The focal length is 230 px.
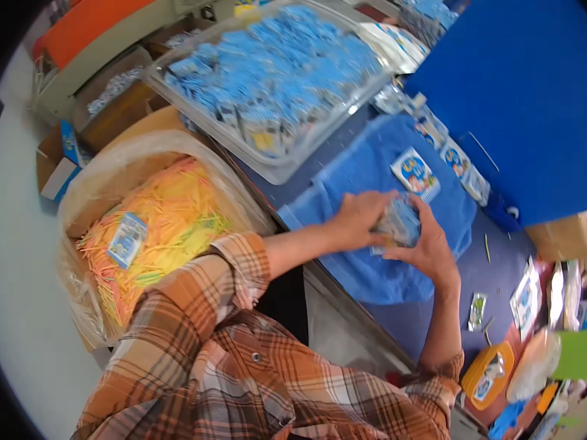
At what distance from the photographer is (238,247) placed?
26.1 centimetres

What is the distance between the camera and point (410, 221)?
0.32 meters

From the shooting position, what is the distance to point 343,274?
0.38 m

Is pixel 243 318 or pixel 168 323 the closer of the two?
pixel 168 323

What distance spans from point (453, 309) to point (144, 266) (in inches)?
22.28

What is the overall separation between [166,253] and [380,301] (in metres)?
0.42

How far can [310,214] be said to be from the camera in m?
0.39

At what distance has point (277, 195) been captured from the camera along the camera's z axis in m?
0.40

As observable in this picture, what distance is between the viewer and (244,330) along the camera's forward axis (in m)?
0.26

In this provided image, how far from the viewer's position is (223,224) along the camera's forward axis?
426mm

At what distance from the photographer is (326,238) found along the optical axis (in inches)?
12.25

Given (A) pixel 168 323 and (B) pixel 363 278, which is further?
(B) pixel 363 278

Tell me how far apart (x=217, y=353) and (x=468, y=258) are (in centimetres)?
58.2

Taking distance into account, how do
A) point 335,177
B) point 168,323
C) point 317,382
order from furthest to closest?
point 335,177, point 317,382, point 168,323

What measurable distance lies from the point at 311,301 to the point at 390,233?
68.6 cm

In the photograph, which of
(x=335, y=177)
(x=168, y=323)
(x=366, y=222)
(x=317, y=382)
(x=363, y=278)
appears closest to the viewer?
(x=168, y=323)

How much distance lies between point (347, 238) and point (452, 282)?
0.18 m

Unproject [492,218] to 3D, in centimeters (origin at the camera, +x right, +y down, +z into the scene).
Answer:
(55.8, -0.5, 45.3)

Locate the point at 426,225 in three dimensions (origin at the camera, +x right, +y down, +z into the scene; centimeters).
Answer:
(20.2, 0.8, 30.3)

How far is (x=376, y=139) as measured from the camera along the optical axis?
43.0 centimetres

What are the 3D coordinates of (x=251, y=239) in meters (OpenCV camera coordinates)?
(-0.053, 0.025, 0.278)

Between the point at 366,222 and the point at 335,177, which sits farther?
the point at 335,177

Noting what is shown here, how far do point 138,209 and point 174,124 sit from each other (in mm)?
194
